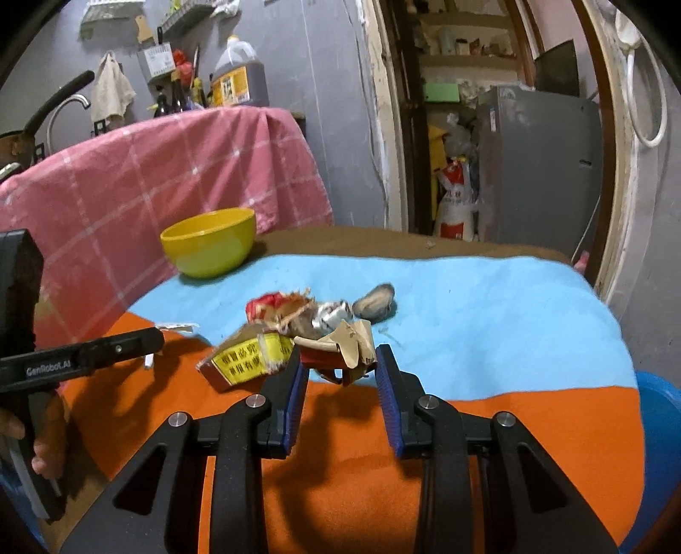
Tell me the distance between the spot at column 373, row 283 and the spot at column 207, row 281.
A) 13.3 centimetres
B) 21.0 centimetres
B) 21.0 centimetres

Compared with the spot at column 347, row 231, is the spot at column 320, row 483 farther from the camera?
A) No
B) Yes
A) No

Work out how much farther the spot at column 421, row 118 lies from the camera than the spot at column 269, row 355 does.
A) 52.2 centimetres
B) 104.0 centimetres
B) 104.0 centimetres

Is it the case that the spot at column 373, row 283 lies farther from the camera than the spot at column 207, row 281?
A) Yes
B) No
B) No

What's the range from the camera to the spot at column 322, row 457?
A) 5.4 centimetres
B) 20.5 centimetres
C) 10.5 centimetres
C) 10.5 centimetres

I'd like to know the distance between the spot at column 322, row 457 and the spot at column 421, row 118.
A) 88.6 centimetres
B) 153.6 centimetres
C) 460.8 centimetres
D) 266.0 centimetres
B) 153.6 centimetres

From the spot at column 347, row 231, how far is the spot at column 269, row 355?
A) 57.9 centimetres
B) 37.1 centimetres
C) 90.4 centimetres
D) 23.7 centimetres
D) 23.7 centimetres

